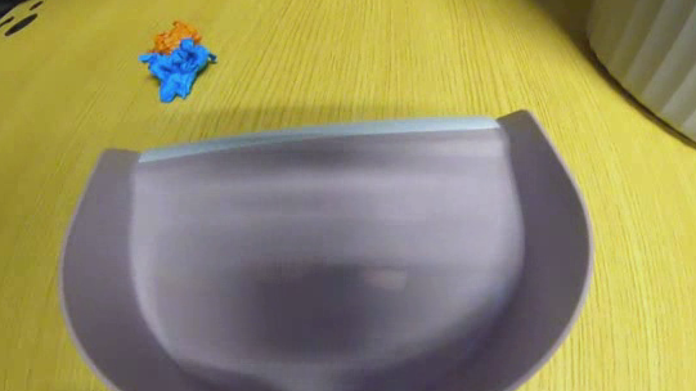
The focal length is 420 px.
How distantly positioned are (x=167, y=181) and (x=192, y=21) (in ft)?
0.60

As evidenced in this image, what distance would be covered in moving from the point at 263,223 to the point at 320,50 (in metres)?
0.14

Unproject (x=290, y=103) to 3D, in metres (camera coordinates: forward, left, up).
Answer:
(0.217, 0.031, 0.057)

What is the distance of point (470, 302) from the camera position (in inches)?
5.80

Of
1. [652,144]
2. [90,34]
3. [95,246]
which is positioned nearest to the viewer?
[95,246]

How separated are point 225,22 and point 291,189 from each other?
0.19 meters

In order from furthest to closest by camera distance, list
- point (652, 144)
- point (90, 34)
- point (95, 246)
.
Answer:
point (90, 34)
point (652, 144)
point (95, 246)

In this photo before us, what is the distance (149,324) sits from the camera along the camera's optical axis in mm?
144

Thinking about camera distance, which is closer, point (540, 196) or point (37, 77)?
point (540, 196)

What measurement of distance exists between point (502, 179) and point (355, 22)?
6.66 inches

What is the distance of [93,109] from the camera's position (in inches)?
8.94

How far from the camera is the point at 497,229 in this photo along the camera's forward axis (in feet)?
0.53

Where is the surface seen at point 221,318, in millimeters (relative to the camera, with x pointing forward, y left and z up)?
(147, 49, -52)

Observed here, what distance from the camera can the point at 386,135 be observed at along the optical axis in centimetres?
17.9

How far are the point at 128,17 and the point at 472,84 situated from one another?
0.976ft

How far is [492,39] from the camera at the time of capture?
0.837ft

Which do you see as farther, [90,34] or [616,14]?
[90,34]

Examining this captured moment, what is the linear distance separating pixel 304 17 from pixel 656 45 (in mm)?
233

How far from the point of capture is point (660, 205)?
0.584 ft

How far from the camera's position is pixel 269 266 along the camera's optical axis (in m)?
0.16

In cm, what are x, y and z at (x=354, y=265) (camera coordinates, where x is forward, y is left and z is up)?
(15.7, -0.3, -3.1)

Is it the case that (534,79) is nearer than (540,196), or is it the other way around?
(540,196)

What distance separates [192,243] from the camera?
16.3cm
